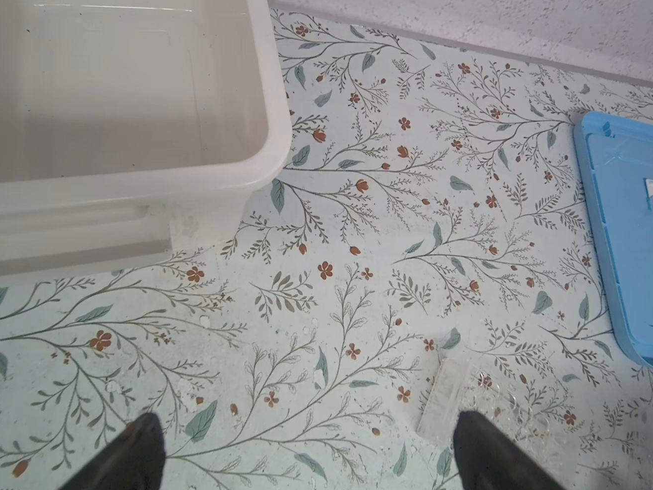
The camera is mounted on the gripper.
The white tub @ (78, 133) within 23 centimetres of the fingers' ends?
Answer:
no
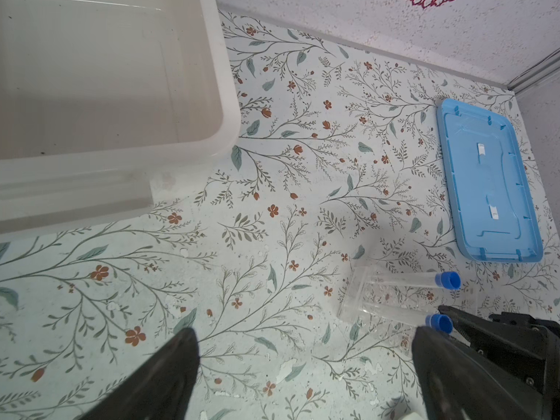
The white tub @ (109, 96) within 24 centimetres of the fingers' ends?
Answer:
no
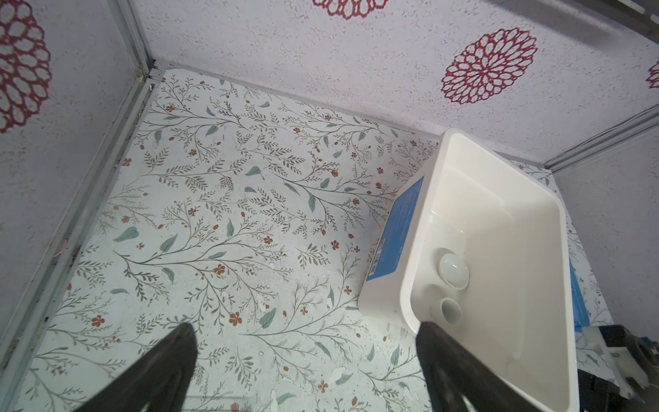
The blue label @ (396, 226) within 20 centimetres of the fingers' ends?
Answer:
no
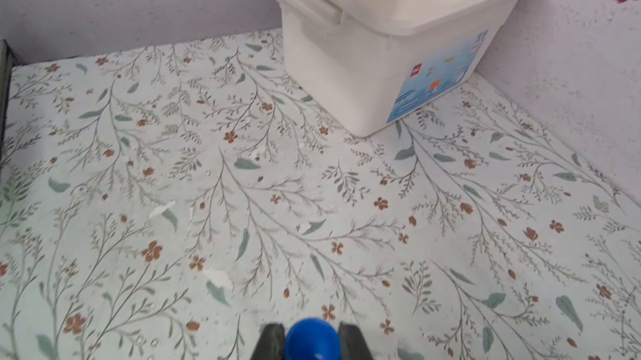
The blue cap @ (310, 357) within 2 centimetres of the fingers' ends?
Answer:
yes
